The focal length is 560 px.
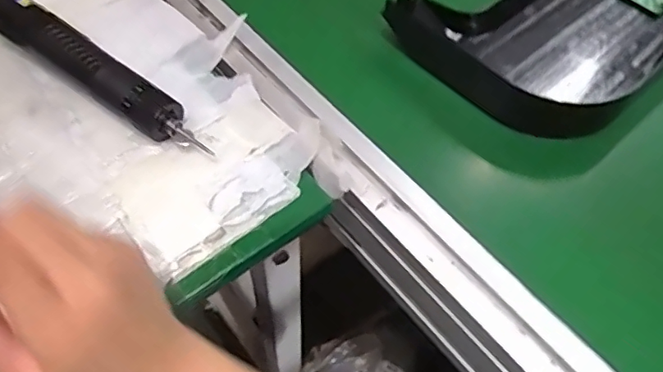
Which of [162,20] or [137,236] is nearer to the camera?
[137,236]

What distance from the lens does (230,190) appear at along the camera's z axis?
38.8 centimetres

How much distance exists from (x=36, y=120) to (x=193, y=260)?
168mm

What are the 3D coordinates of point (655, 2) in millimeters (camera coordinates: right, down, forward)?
(284, -162, 514)

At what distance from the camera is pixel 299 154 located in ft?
1.320

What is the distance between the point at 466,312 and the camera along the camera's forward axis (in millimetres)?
383

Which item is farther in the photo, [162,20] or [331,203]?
[162,20]

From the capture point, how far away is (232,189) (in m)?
0.389

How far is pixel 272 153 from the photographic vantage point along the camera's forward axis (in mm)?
405

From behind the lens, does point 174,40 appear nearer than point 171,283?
No

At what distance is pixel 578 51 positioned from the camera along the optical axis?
50.1 centimetres

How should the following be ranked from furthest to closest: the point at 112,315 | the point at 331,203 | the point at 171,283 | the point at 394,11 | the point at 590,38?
the point at 590,38 > the point at 394,11 > the point at 331,203 > the point at 171,283 > the point at 112,315

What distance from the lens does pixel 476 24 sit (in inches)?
19.44

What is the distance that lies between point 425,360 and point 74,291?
77.4 cm

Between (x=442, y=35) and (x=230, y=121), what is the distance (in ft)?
0.620

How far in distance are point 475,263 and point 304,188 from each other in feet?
0.418

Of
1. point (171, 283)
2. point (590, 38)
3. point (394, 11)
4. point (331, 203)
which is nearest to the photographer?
point (171, 283)

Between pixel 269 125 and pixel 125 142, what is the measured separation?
0.354 feet

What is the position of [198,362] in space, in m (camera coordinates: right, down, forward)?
(-0.064, 0.084, 0.262)

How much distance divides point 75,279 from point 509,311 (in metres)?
0.268

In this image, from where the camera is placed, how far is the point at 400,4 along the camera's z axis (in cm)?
44.9

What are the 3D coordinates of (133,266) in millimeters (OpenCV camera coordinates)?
(-93, 38, 256)

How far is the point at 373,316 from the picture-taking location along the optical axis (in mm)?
951
